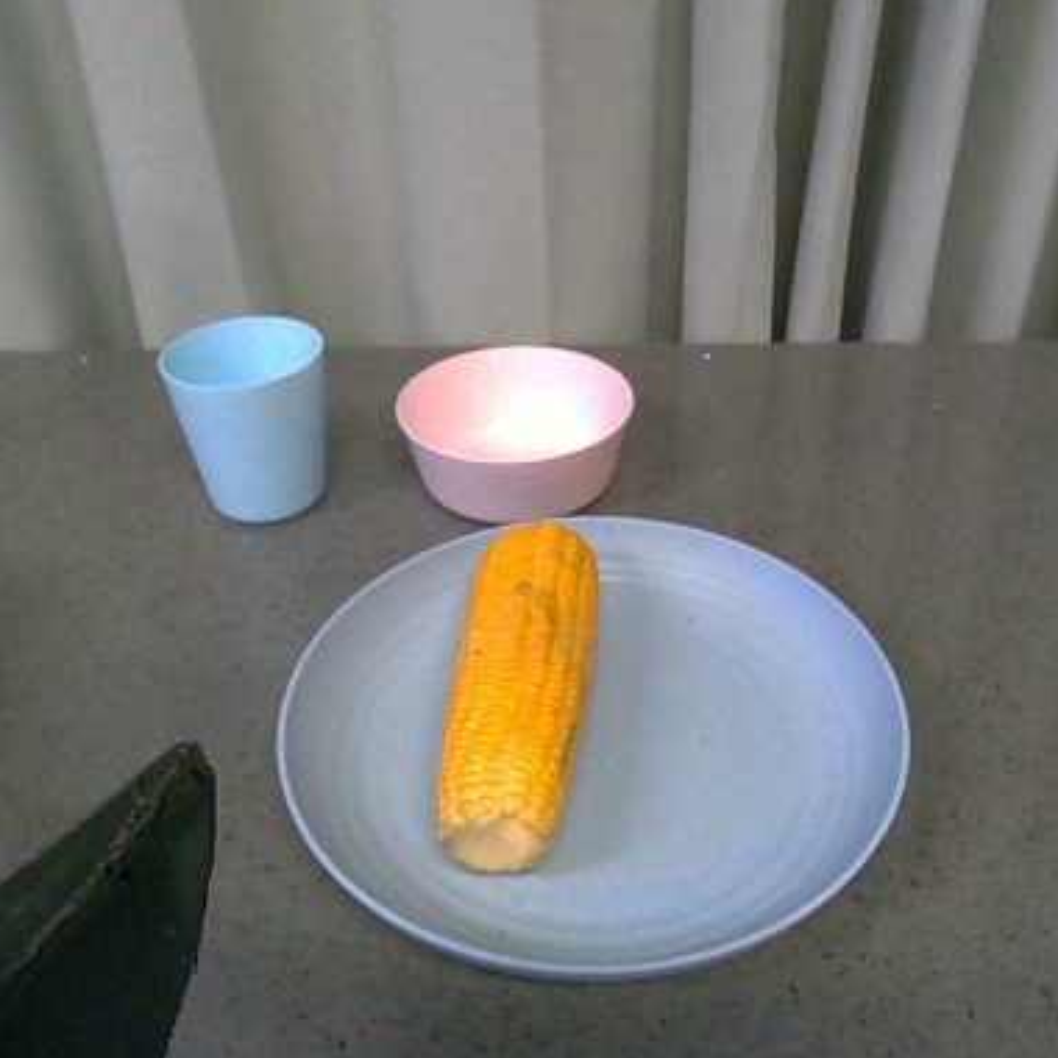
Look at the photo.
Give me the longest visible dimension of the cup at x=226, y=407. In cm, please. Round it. approximately 11 centimeters
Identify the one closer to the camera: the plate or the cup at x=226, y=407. the plate
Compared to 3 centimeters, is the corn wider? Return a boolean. true
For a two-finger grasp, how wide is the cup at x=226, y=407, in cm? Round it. approximately 7 centimeters
